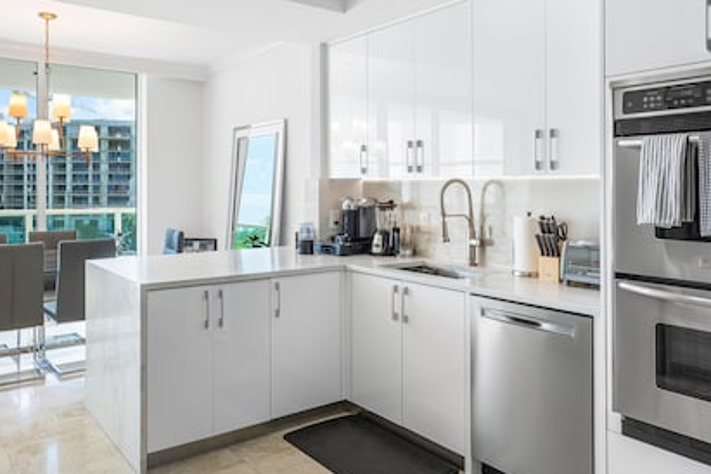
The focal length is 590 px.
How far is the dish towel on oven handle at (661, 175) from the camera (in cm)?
195.7
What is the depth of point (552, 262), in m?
2.893
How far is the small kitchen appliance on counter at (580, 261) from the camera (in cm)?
274.4
